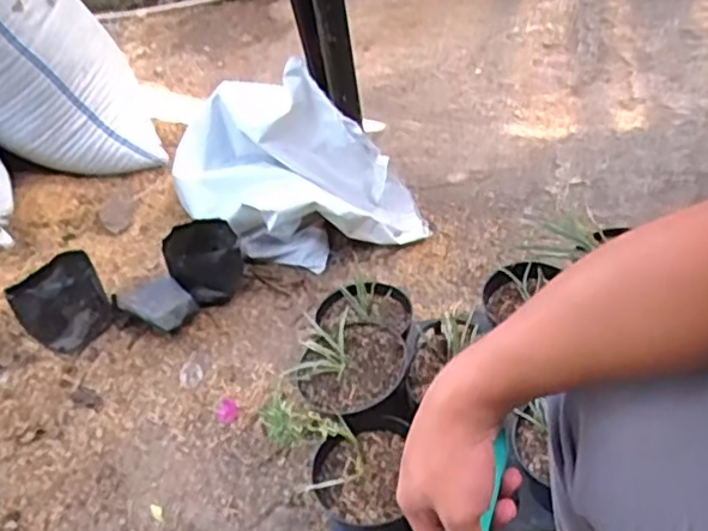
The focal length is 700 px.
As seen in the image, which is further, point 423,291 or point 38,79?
point 38,79

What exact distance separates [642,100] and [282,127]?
2.471 ft

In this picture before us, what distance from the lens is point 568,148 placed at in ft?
4.187

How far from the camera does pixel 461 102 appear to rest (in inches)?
57.86

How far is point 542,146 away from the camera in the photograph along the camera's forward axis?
1309mm

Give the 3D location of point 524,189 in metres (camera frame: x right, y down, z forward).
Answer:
(0.298, -0.132, 1.198)

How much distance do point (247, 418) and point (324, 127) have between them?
45.0 cm

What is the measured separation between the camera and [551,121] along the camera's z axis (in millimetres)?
1363

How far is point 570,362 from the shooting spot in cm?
36.2

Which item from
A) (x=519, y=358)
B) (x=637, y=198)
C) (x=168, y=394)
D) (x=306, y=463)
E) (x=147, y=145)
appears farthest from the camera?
(x=147, y=145)

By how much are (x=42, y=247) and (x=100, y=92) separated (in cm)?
32.5

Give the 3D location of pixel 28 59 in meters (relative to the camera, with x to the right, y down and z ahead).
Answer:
(-0.571, -0.363, 1.240)

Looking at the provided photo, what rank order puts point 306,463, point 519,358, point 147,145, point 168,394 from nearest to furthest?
1. point 519,358
2. point 306,463
3. point 168,394
4. point 147,145

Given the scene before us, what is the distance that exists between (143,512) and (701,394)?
2.259ft

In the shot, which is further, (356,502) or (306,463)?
(306,463)

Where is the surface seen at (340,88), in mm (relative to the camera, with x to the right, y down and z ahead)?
(-21, -286, 1112)

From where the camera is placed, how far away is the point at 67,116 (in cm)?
132.1

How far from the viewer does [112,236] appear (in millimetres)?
1264

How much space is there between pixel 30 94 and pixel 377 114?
0.669 m

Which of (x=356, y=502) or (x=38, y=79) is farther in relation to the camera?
(x=38, y=79)

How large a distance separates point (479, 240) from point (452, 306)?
16.2 cm

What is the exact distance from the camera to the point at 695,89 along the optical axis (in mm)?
1316

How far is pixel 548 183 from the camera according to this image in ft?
3.992
